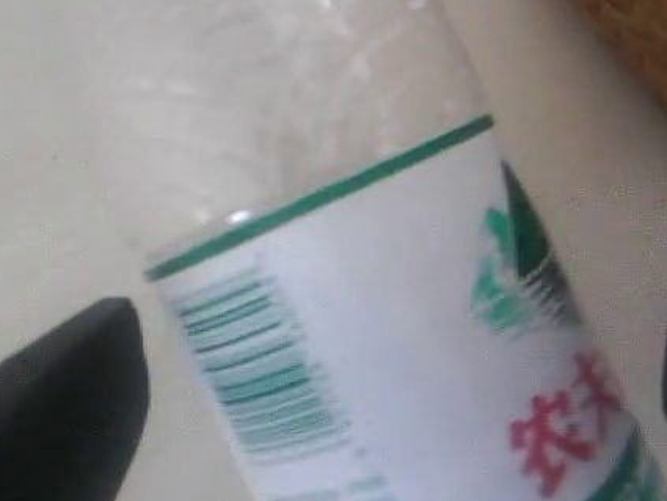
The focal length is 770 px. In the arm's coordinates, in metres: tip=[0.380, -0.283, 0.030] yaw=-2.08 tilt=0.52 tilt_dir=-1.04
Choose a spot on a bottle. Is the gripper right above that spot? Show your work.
Bottle: at (385, 377)
Going straight down, the gripper lands at: (423, 406)
Error right in the picture ≈ -0.013 m
Error up in the picture ≈ 0.009 m
Picture right, in the arm's axes = (cos(yaw), sin(yaw)) = (cos(-2.08), sin(-2.08)) = (-0.487, -0.873)
Picture up, in the arm's axes = (-sin(yaw), cos(yaw)) = (0.873, -0.487)
Move = error right × picture right + error up × picture up = -0.013 × (-0.487, -0.873) + 0.009 × (0.873, -0.487) = (0.014, 0.007) m
Goal = tip + move = (0.380, -0.283) + (0.014, 0.007) = (0.394, -0.276) m
Length of the move = √(0.014² + 0.007²) = 0.016 m
Lined up (within 0.02 m)? 0.016 < 0.02, so yes
